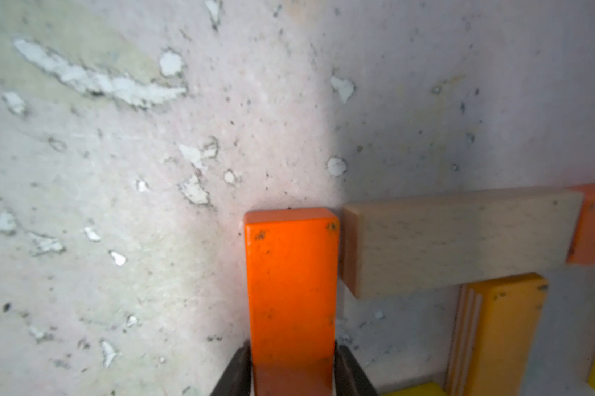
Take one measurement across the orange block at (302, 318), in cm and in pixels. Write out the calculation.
Real size ≈ 2.8 cm
Opposite edges: (249, 321), (334, 317)
Size in the image = √((334 − 249)² + (321 − 317)²) = 85 px
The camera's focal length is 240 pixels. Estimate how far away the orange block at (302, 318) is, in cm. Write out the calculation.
Depth = focal length × real size / size in the image = 240 × 2.8 / 85 = 7.9 cm
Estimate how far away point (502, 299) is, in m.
0.10
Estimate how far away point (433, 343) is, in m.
0.12
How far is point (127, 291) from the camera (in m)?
0.08
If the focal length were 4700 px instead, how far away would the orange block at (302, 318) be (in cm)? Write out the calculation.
Depth = focal length × real size / size in the image = 4700 × 2.8 / 85 = 154.8 cm
